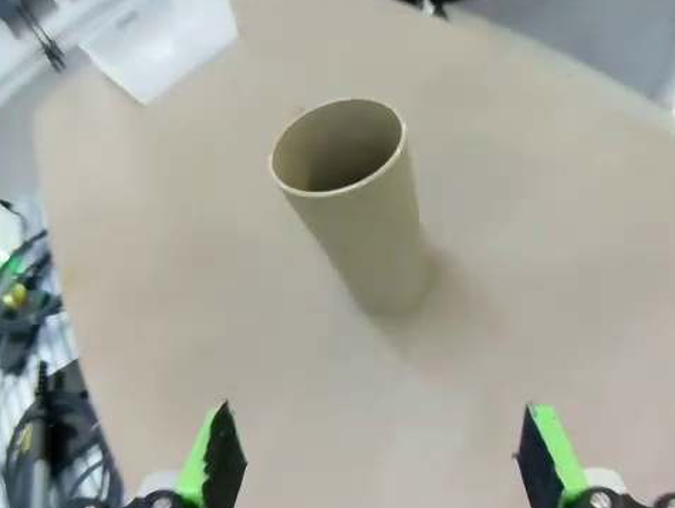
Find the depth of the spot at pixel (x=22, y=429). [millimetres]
597 millimeters
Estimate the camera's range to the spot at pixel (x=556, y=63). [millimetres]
1773 millimeters
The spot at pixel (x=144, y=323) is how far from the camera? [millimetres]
477 millimeters
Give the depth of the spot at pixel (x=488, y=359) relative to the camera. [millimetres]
358 millimeters
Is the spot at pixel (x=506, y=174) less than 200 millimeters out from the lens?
no
